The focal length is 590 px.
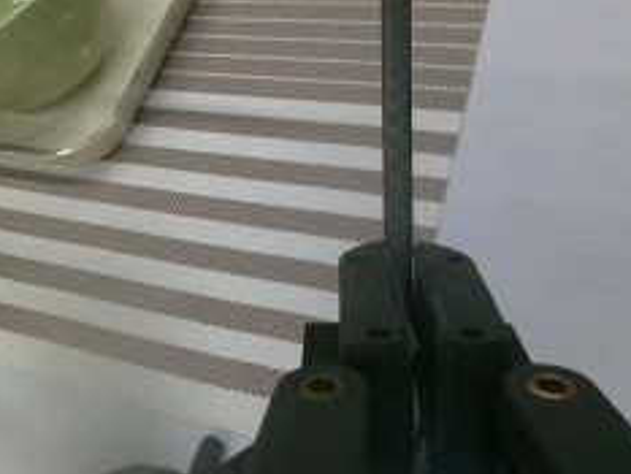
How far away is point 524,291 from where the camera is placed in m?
0.209

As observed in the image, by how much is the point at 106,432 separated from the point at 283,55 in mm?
190

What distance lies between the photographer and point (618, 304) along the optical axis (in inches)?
7.76

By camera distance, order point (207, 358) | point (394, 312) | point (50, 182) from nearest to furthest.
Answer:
point (394, 312) < point (207, 358) < point (50, 182)

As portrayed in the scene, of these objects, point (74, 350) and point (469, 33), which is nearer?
point (74, 350)

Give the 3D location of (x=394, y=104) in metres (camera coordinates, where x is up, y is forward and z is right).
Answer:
(0.026, 0.114, 0.015)

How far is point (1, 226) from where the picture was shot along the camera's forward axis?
0.968ft

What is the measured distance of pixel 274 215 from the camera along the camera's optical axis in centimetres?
25.4

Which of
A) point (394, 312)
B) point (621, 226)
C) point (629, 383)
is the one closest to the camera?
point (394, 312)

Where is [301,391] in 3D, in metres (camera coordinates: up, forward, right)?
(-0.019, 0.070, -0.002)

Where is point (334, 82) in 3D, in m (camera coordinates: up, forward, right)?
(0.072, 0.279, 0.009)

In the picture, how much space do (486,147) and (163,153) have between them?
0.494 ft

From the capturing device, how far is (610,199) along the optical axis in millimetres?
216

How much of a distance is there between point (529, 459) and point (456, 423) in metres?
0.016

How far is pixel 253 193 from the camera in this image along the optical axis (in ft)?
0.860

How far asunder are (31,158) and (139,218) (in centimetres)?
6.6

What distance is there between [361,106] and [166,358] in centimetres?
13.8

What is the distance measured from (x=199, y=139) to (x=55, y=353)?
0.377 feet

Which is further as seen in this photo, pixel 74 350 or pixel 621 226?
pixel 74 350

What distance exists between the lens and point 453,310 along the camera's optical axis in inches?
3.25

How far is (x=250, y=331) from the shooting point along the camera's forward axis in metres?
0.231

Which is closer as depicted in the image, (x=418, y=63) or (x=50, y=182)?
(x=418, y=63)

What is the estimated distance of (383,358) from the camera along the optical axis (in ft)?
0.252
